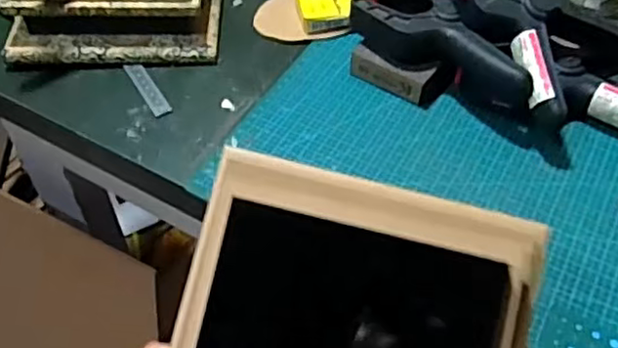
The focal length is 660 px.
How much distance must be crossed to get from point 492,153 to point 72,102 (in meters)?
0.350

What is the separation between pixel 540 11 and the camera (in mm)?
493

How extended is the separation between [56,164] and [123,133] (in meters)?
0.188

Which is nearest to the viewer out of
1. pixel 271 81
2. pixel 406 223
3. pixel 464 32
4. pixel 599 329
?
pixel 406 223

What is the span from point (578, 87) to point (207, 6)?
326 millimetres

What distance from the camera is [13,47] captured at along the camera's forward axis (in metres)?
0.571

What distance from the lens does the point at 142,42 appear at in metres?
0.575

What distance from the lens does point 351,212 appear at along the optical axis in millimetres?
329

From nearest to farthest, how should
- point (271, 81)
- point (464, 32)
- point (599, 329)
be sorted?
point (599, 329) < point (464, 32) < point (271, 81)

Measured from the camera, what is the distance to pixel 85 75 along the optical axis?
577 mm

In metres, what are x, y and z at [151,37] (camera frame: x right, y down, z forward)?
(-0.142, -0.123, 0.579)

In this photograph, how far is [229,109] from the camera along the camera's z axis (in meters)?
0.546

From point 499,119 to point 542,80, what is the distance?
0.194 feet

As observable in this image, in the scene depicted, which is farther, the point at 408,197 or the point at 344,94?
the point at 344,94

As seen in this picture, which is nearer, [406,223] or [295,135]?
[406,223]

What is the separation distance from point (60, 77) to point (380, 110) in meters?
0.286

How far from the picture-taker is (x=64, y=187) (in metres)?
0.694

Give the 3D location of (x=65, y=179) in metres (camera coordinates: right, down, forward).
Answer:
(-0.258, 0.005, 0.686)

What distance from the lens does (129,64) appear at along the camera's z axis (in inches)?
22.70

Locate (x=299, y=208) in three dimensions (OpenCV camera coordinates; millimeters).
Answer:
(-5, 17, 329)

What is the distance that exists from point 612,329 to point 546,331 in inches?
1.61

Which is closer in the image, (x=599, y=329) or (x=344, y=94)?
(x=599, y=329)

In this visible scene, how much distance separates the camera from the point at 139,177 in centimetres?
53.1
